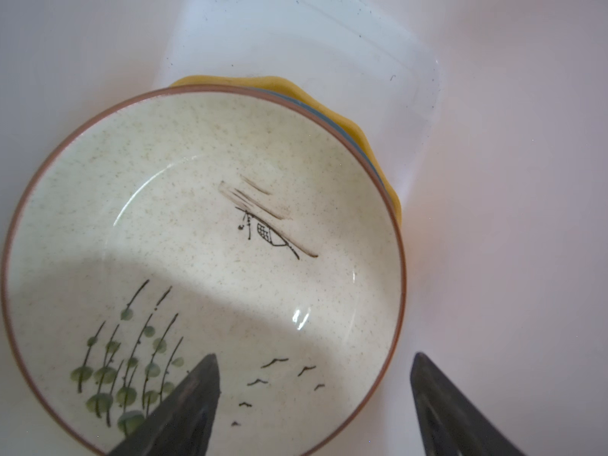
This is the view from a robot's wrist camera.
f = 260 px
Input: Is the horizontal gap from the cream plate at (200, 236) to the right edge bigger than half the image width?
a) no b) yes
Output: b
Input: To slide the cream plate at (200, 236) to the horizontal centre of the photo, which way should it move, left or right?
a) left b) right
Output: b
